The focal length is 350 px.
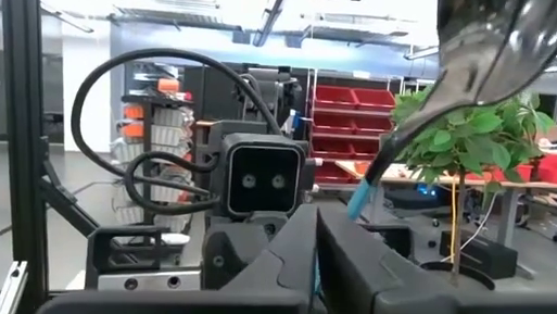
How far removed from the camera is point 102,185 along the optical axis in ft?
13.426

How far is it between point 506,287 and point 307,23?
3733 mm

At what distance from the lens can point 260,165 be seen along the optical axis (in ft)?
0.679

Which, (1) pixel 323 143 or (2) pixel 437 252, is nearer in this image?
(2) pixel 437 252

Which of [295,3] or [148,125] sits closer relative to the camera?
[148,125]

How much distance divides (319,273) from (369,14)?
4944 millimetres

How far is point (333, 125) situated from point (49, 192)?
3.826 m

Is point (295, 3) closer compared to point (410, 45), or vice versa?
point (295, 3)

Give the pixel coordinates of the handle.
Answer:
(357, 199)

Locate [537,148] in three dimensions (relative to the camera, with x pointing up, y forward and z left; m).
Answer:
(0.012, 0.500, -0.371)

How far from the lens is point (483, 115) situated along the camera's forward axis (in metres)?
0.454

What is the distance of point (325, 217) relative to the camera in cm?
9.5

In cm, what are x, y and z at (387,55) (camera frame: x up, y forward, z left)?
(140.3, 489.6, -150.8)

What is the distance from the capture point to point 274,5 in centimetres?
404.7

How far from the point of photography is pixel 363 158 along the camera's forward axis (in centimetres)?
418.4

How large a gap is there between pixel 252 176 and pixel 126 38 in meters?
5.339

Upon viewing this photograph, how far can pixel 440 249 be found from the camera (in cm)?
297.6

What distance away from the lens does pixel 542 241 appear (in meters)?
3.257
